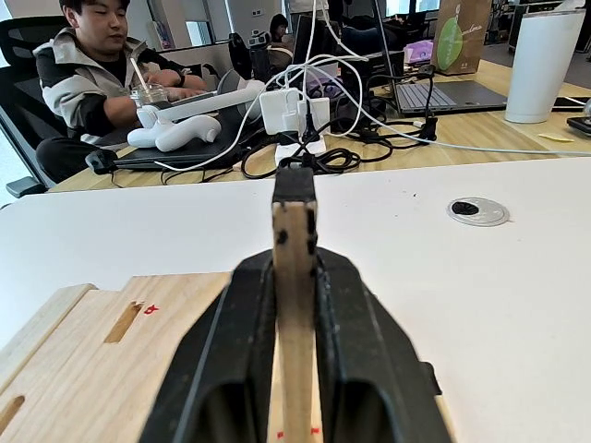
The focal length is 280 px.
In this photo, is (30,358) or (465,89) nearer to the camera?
(30,358)

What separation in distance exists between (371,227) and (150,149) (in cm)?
53.1

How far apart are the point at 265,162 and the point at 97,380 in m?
0.42

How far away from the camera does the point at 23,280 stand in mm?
311

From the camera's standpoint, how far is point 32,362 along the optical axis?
7.67 inches

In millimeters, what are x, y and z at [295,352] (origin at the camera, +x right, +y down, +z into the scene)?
(0, 38, 94)

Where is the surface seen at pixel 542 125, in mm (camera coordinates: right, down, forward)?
(442, -201, 499)

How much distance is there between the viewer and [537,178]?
33.9 centimetres

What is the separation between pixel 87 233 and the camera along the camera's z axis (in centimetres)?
37.9

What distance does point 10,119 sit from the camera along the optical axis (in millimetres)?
976

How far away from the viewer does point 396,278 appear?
24.1 cm

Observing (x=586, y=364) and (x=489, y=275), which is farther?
(x=489, y=275)

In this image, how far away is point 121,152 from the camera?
68.0 cm

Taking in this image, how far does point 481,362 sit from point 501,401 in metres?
0.02

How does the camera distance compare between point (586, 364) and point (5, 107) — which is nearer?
point (586, 364)

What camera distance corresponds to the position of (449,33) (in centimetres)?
97.7

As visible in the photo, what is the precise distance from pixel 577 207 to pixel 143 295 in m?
0.42

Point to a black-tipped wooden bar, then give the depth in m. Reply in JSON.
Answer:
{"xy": [293, 227], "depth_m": 0.076}
